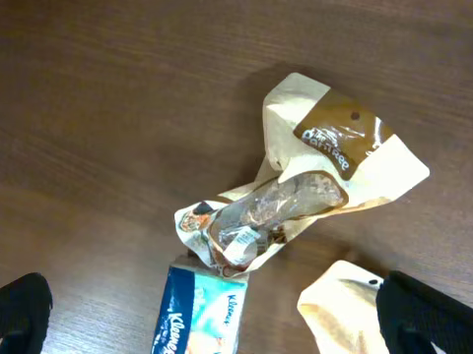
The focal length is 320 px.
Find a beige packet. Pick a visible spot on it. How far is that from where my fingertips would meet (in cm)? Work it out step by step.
Where the fingertips would meet: at (219, 290), depth ≈ 9.5 cm
Beige packet: at (342, 167), depth ≈ 29.0 cm
Forward = object depth - fingertip depth = 29.0 - 9.5 = 19.5 cm
Right of the fingertips ≈ 10.9 cm
Down from the fingertips ≈ -4.3 cm
Total distance = sqrt(forward^2 + right^2 + down^2) = sqrt(19.5^2 + 10.9^2 + (-4.3)^2) = 22.7 cm
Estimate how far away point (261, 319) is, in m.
0.33
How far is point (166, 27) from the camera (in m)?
0.36
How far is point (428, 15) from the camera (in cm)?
31.6
